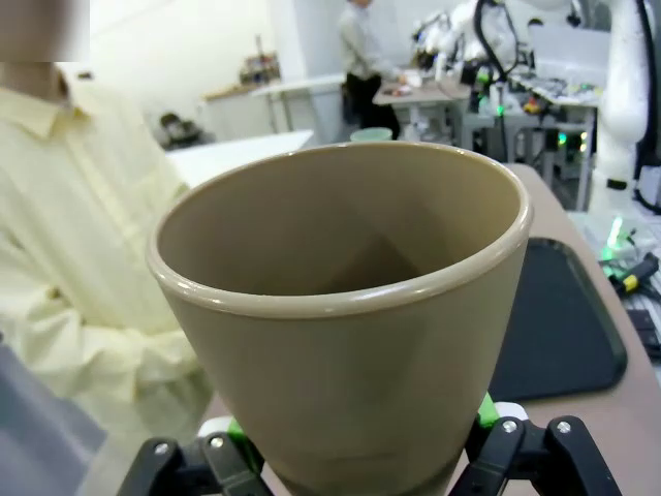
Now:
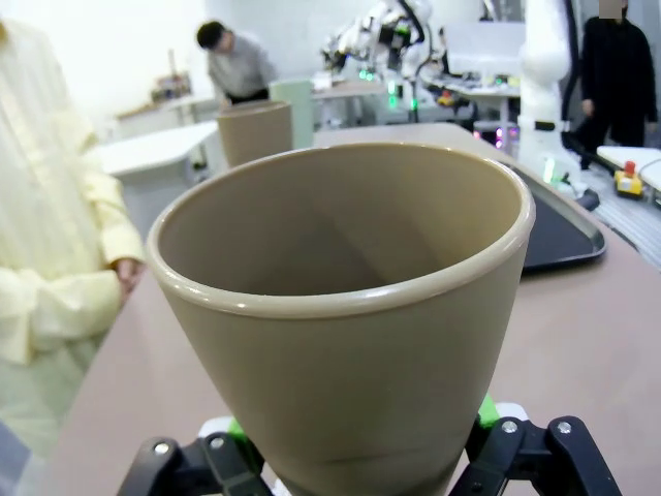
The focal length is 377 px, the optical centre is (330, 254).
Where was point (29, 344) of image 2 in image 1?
[135, 388]
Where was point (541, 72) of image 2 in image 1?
[617, 133]
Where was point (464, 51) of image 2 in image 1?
[551, 56]
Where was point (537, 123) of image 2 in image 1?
[610, 181]
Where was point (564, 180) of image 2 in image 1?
[629, 238]
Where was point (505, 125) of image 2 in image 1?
[589, 136]
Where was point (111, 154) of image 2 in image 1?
[199, 162]
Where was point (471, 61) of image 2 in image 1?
[558, 68]
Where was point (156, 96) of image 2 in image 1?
[244, 78]
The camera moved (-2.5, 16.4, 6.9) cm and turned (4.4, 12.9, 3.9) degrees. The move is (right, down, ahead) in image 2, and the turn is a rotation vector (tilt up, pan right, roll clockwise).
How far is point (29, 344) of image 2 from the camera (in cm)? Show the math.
Same point in image 1: (135, 388)
Lens distortion: too large to triangulate
Depth ≈ 35.2 cm
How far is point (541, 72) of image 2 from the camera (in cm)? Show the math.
Same point in image 1: (617, 133)
Lens distortion: too large to triangulate
Depth ≈ 70.5 cm
